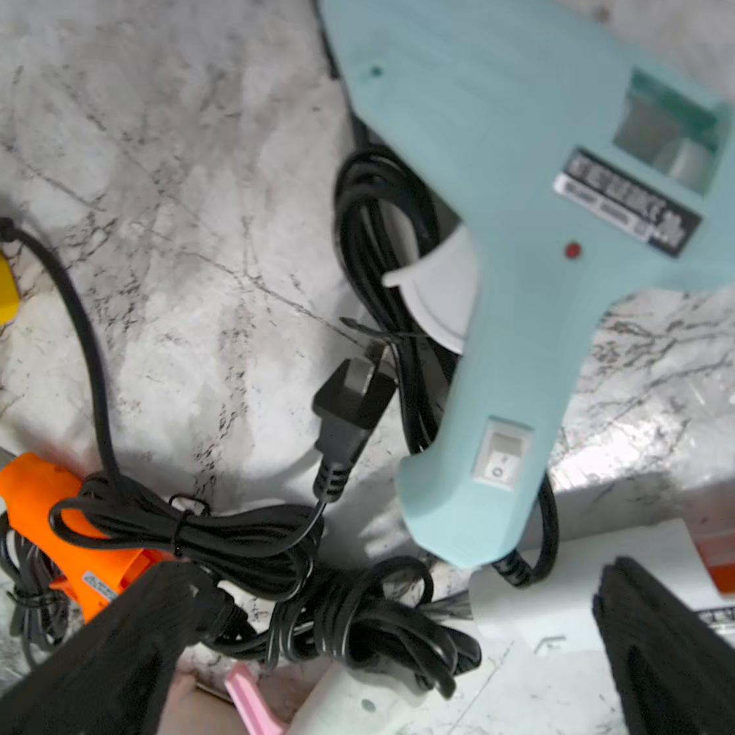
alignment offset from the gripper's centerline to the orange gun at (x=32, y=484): 16 cm left and 5 cm down.
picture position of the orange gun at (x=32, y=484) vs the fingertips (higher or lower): Higher.
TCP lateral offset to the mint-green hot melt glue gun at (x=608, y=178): 4 cm right.
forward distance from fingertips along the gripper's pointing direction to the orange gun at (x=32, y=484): 8 cm.
